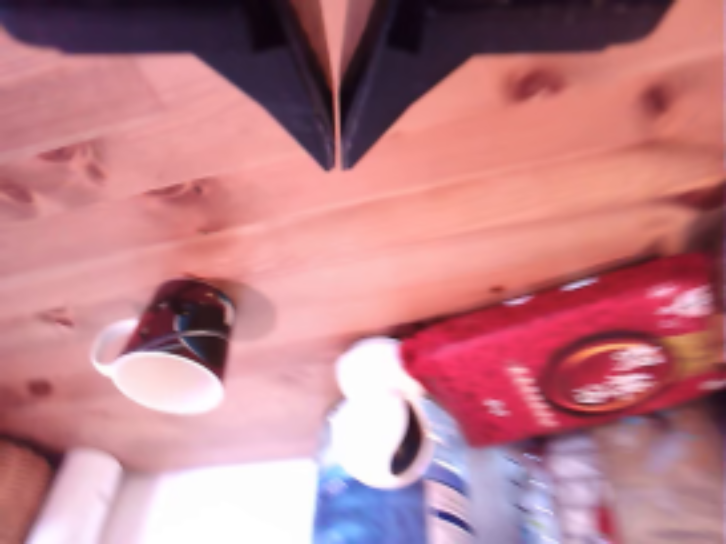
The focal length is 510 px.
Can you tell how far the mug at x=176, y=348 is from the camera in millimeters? 365 mm or so.
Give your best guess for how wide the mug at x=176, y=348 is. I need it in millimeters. About 108 mm.
